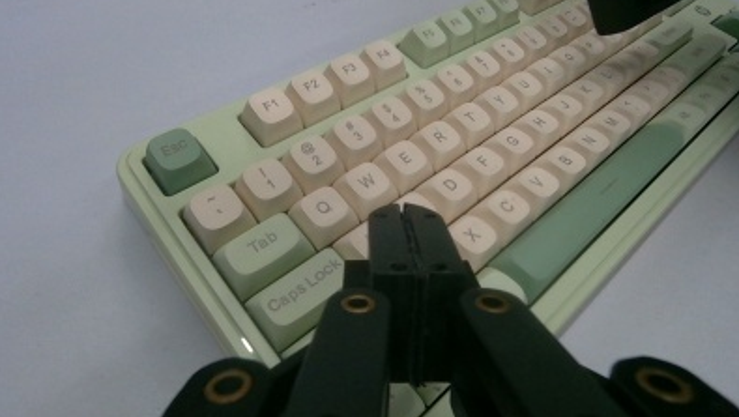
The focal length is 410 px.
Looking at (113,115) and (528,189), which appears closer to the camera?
(528,189)

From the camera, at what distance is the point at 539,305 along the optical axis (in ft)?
0.428

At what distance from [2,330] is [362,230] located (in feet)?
0.409

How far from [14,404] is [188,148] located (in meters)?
0.094

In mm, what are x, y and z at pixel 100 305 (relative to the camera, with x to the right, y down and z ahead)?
(-95, 34, 139)

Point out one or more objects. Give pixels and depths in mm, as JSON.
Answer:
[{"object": "keyboard", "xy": [449, 150], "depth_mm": 159}]

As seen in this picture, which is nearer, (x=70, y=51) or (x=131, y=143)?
(x=131, y=143)

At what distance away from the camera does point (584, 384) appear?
5.1cm

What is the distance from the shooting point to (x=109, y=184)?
170 millimetres

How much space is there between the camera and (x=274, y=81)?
0.717 ft

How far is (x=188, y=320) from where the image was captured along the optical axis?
139 mm

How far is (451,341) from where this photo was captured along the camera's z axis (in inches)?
2.83

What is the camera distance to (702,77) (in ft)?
0.699

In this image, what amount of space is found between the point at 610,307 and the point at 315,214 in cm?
12.0

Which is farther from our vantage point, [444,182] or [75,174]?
[75,174]

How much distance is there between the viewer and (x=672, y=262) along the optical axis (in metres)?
0.174

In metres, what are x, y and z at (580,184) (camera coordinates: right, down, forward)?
(0.083, -0.010, 0.162)

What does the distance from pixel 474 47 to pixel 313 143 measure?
0.106 metres
